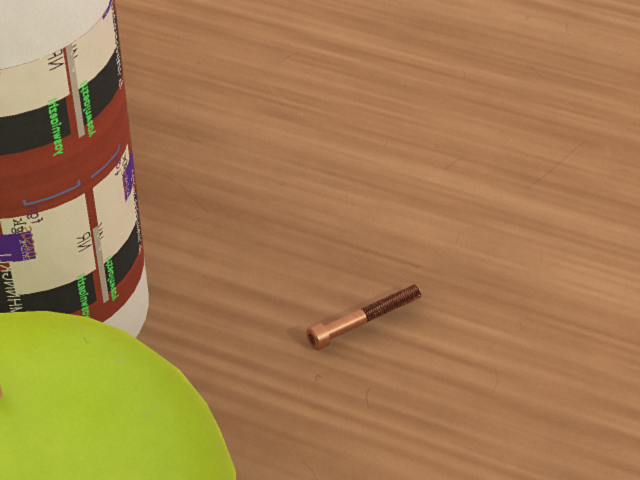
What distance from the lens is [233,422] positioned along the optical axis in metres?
0.32

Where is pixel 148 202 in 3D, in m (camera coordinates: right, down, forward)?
(-0.048, -0.010, 0.377)

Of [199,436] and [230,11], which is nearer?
[199,436]

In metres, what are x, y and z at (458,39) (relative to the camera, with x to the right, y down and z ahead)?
(0.045, -0.065, 0.435)

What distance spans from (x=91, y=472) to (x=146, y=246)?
0.475ft

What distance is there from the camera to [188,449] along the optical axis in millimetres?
239

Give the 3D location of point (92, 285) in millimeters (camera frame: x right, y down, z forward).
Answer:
(-53, 11, 314)

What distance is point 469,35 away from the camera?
1.433 feet

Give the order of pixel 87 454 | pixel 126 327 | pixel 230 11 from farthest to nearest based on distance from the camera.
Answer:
pixel 230 11, pixel 126 327, pixel 87 454

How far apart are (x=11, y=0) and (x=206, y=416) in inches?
3.41

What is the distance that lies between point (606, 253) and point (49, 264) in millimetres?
151

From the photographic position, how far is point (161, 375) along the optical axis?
0.25m

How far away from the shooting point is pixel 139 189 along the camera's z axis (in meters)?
0.38

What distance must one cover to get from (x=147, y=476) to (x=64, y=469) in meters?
0.01

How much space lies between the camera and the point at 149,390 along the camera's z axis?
241mm

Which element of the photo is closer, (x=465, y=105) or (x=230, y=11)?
(x=465, y=105)

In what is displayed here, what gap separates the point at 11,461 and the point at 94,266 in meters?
0.09

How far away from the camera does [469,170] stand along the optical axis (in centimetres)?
38.8

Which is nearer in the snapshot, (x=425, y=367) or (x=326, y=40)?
(x=425, y=367)

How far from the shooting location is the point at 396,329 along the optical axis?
1.126 ft

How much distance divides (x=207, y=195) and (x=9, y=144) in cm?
10.8

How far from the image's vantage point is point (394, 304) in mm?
344

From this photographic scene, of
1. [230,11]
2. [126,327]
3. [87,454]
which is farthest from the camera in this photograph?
[230,11]
